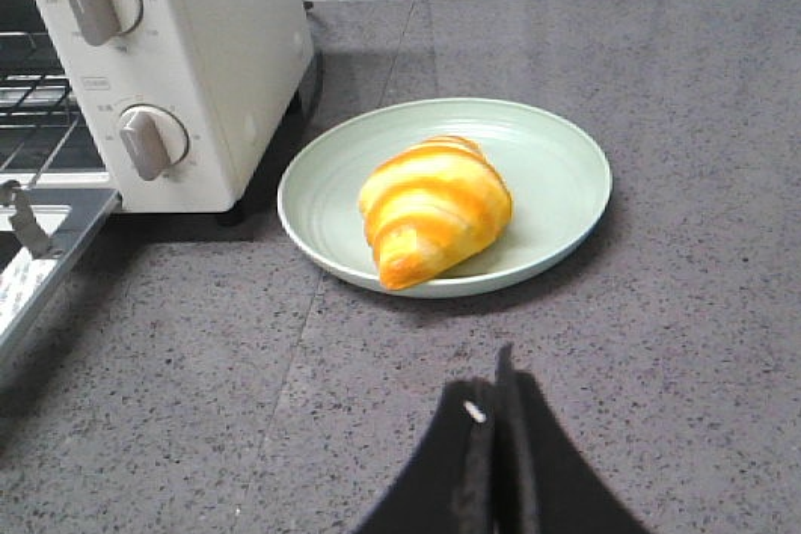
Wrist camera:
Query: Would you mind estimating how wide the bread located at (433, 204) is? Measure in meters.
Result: 0.076 m
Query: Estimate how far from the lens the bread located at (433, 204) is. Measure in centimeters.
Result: 36.9 cm
